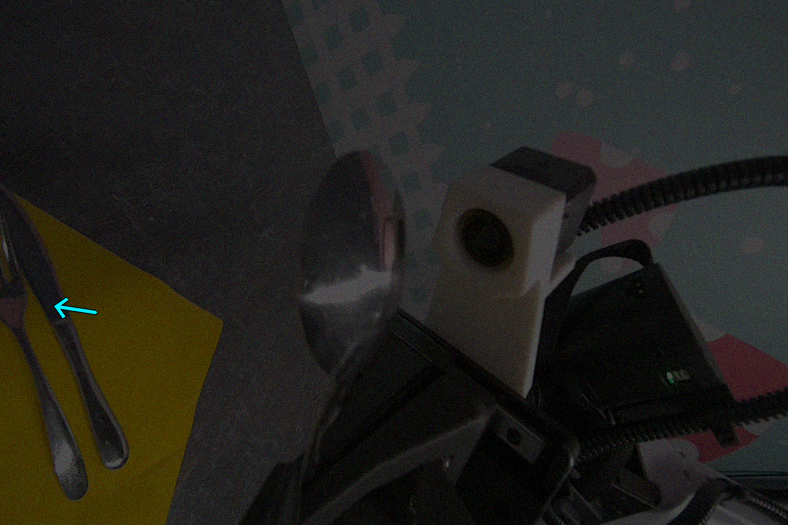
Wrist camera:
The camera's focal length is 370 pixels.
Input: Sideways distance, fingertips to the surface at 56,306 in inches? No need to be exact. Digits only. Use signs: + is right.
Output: -7
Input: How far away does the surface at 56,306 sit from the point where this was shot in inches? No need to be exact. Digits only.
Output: 9
